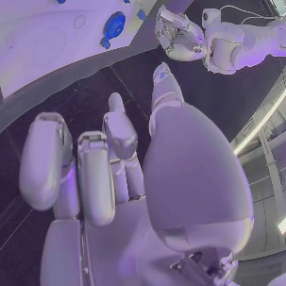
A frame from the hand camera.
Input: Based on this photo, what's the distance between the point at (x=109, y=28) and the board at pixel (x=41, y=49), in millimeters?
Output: 146 millimeters
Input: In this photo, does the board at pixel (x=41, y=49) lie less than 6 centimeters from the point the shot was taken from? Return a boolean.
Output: False
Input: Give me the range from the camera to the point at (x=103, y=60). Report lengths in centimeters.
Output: 35.1 centimeters
